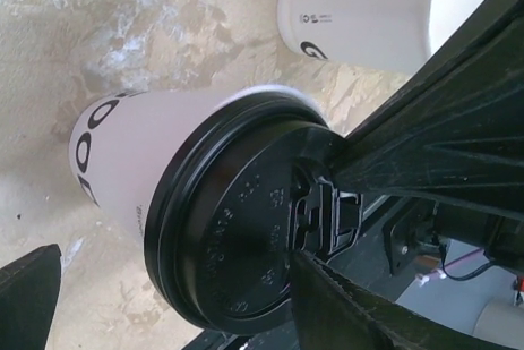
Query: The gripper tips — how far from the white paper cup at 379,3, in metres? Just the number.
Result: 0.176
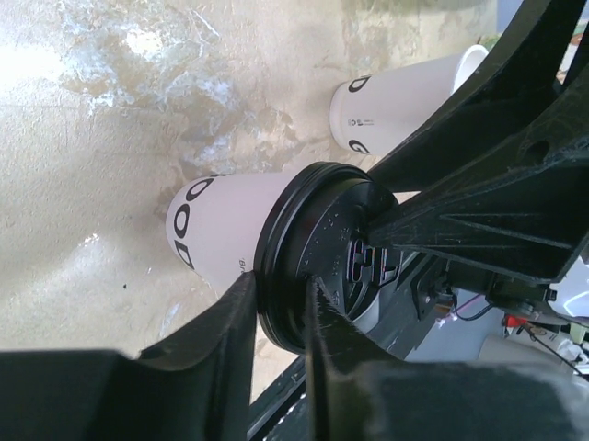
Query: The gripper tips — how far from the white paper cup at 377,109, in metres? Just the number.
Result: 0.177
